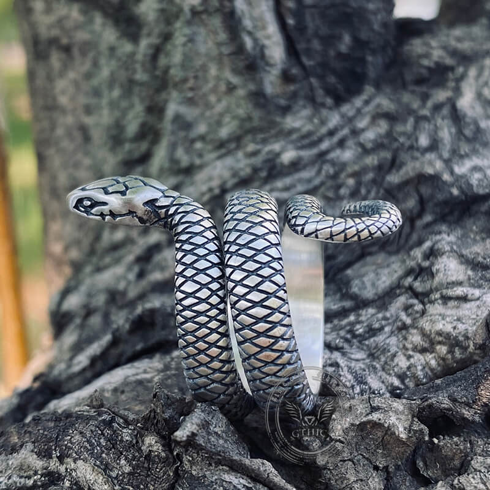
The silver snake ring seen at column 238, row 281 lies at roughly 8.2 cm from the camera.
The snake head sits 8.8 cm from the camera.
The distance between the lens and the point at column 256, row 203 is 8.5 cm.
The point at column 413, row 249 sits 9.8 cm from the camera.
The distance of the snake head seen at column 116, row 199 from the silver snake ring seen at column 238, row 281 is about 1.6 cm.
